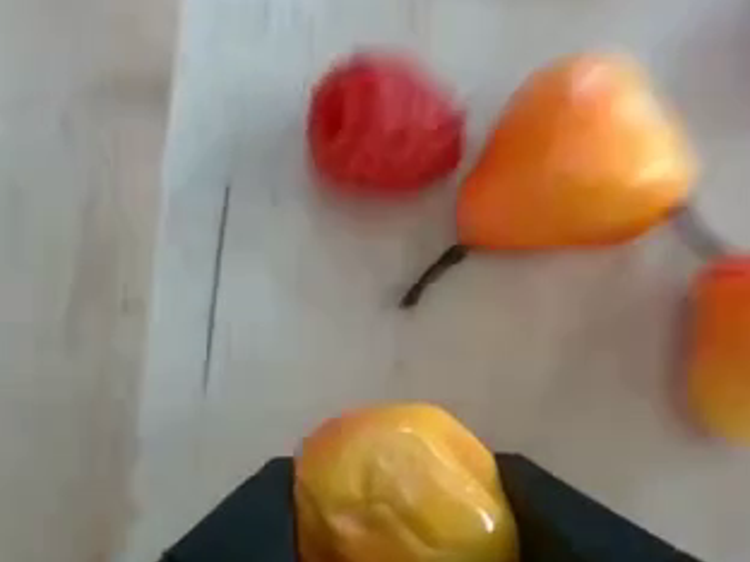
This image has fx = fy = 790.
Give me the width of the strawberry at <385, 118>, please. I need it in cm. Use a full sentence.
Width-wise, the strawberry at <385, 118> comes in at 2.5 cm.

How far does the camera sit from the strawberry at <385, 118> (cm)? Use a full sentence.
Seen from the camera, the strawberry at <385, 118> lies at a depth of 12.3 cm.

